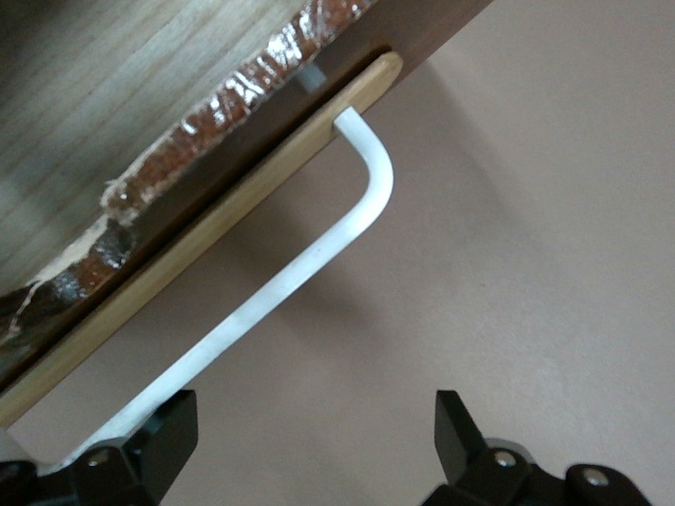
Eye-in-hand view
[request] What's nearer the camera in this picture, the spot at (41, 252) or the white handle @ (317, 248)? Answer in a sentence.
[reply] Between the spot at (41, 252) and the white handle @ (317, 248), the one that comes first in depth is the white handle @ (317, 248).
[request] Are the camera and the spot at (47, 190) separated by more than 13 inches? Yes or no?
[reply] No.
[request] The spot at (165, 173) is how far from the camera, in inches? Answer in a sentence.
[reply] Along the camera's viewing axis, the spot at (165, 173) is 3.9 inches out.
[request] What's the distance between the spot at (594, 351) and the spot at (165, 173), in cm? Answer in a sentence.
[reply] Between the spot at (594, 351) and the spot at (165, 173), the distance is 27.9 centimetres.
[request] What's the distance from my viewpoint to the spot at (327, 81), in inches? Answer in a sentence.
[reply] In camera coordinates, the spot at (327, 81) has a depth of 4.5 inches.
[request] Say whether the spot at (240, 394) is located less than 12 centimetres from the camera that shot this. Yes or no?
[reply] No.
